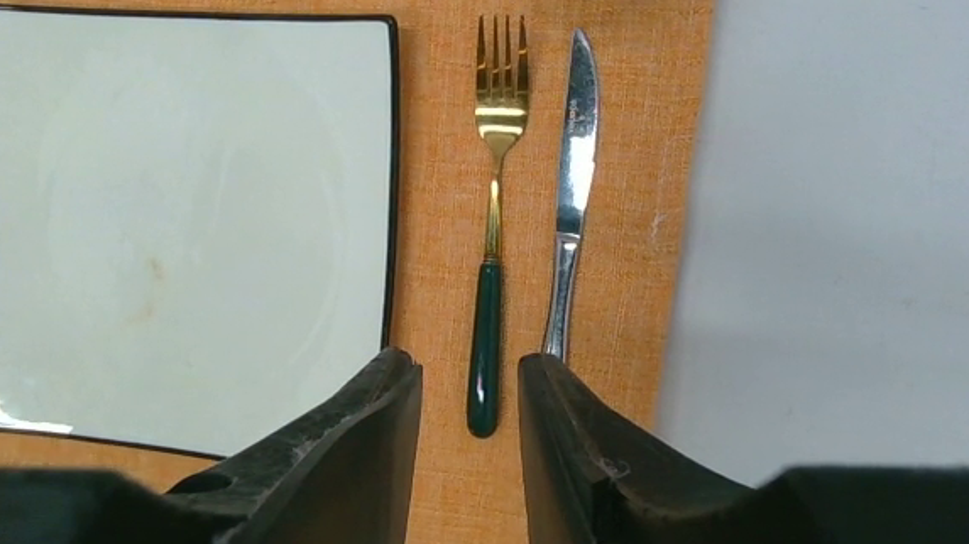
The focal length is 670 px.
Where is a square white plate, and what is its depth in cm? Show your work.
Pixel: (195, 166)
Endpoints: (172, 448), (185, 16)
Span in the image = √((185 − 172)² + (448 − 16)²) = 432 px
Real span ≈ 21.4 cm
Distance = focal length × real span / span in the image = 670 × 21.4 / 432 = 33.2 cm
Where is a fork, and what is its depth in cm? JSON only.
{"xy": [503, 93], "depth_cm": 29.9}
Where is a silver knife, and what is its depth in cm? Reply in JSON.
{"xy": [580, 105], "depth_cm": 29.2}
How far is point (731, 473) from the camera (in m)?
0.311
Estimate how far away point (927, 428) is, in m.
0.294
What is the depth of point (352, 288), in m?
0.315
